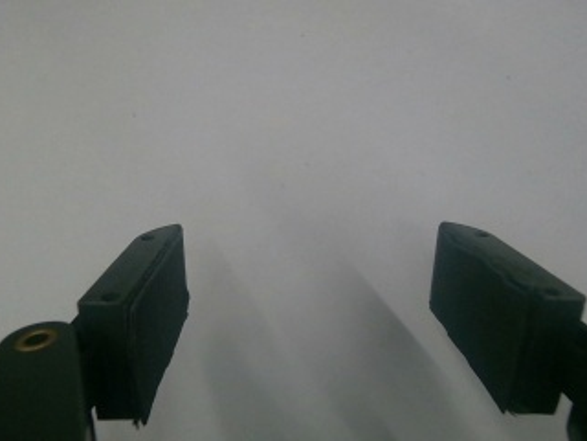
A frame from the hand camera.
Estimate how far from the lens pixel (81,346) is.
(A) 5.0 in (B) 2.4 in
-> (B)
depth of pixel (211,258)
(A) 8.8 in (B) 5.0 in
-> (B)
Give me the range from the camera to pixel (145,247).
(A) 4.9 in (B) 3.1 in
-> (B)
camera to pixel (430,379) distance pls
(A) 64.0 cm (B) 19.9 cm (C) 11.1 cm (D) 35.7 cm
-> (C)
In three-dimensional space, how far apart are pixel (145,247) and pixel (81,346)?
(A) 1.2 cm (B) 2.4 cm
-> (B)
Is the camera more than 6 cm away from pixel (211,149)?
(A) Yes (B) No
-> (A)
